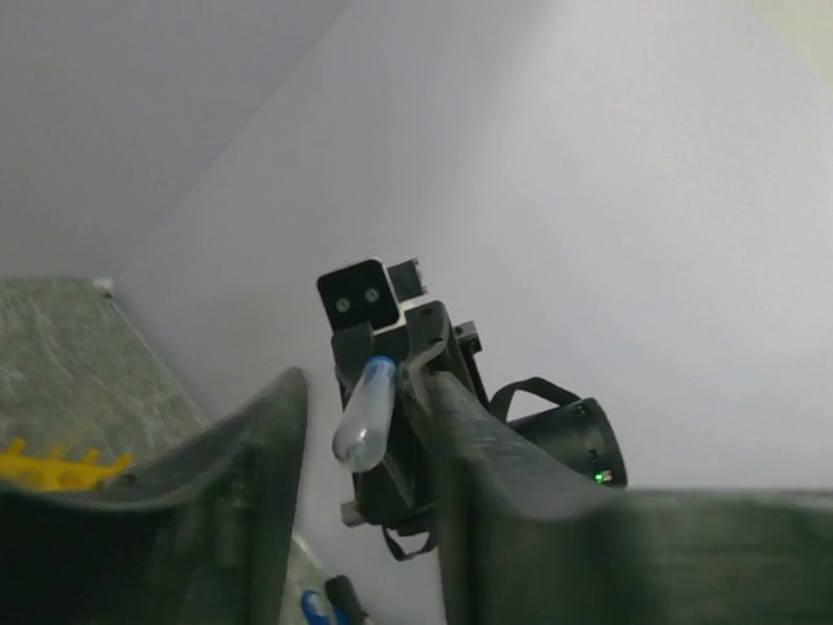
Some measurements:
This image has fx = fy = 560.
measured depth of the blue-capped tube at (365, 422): 0.16 m
